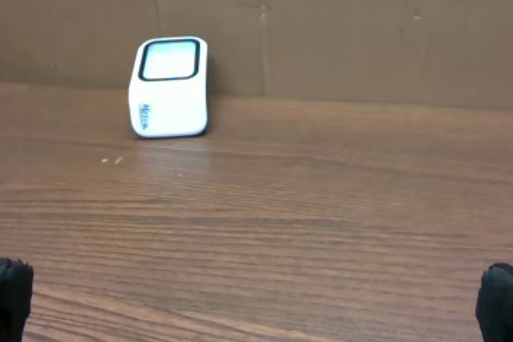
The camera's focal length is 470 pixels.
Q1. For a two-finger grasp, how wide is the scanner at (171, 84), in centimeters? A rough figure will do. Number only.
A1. 9

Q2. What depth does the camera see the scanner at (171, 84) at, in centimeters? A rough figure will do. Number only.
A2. 54

